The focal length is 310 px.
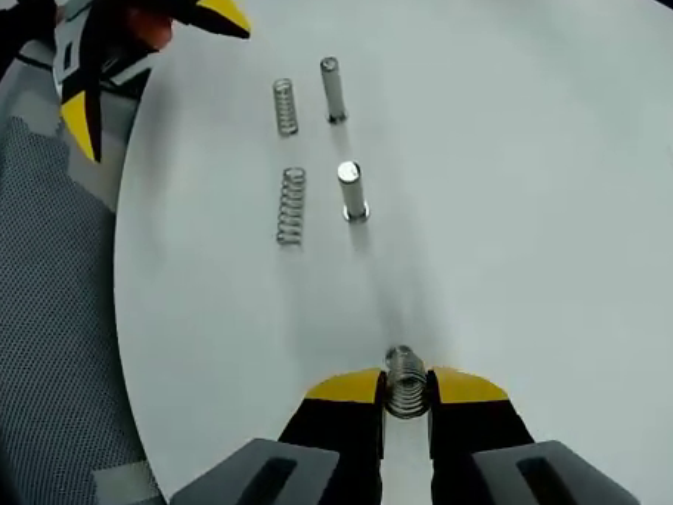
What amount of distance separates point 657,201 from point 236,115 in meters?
0.40

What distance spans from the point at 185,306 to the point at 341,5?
33.6 cm

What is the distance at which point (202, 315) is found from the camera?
0.20m

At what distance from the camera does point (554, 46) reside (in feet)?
0.75

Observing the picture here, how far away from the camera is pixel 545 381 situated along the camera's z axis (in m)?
0.16

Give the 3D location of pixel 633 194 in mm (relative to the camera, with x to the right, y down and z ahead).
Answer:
(257, -49, 178)

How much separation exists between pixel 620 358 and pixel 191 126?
1.326 feet

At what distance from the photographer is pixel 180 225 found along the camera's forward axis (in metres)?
0.22

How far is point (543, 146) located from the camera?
20.0cm

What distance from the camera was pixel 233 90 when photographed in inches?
9.88

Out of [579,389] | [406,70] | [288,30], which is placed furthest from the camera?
[288,30]

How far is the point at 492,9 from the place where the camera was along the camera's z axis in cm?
25.1

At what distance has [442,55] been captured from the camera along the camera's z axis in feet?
0.77

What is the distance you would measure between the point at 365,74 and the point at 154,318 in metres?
0.26

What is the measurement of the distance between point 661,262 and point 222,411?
370 millimetres

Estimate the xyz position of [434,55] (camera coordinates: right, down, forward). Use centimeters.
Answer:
(8.3, -18.1, 23.6)

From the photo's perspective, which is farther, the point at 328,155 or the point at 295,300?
the point at 328,155

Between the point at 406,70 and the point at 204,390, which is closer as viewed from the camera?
the point at 204,390

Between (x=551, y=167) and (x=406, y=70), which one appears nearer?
(x=551, y=167)

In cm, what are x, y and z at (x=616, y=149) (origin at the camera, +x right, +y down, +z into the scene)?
(25.3, -9.4, 19.1)

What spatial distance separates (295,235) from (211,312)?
7.9 cm

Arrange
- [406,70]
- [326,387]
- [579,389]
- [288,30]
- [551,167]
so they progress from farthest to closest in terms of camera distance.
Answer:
[288,30], [406,70], [551,167], [579,389], [326,387]

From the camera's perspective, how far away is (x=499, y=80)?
0.726 feet
